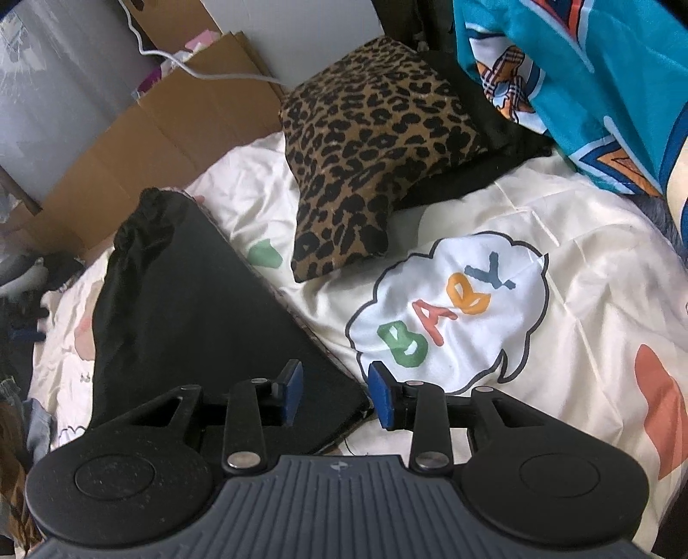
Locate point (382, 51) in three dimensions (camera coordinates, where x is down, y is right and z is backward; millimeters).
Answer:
(-335, 59, -352)

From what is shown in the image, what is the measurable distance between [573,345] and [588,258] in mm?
77

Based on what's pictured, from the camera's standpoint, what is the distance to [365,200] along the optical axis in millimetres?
247

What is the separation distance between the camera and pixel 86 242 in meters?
0.71

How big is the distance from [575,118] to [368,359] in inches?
12.02

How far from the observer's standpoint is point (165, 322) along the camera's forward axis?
0.35 meters

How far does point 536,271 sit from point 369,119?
20.9 cm

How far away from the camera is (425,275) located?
25.2cm

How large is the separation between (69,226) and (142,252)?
1.672 ft

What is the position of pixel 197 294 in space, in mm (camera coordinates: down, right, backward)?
(4, -167, -348)

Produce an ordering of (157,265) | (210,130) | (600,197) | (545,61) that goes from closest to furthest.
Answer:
(545,61), (600,197), (157,265), (210,130)

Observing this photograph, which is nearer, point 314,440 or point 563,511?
point 563,511

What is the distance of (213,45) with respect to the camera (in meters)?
0.36

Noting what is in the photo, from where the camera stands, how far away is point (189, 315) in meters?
0.34

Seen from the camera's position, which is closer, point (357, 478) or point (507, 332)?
point (357, 478)

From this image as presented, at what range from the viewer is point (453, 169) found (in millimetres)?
265

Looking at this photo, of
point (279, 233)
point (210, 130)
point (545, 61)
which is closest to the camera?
point (545, 61)

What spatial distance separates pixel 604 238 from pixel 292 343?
276mm

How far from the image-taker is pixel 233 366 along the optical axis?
27.6 cm

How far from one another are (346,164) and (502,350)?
0.673 feet

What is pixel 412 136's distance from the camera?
10.48 inches

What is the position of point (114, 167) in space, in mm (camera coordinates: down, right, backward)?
(-272, -495, -533)

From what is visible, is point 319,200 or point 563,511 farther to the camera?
point 319,200
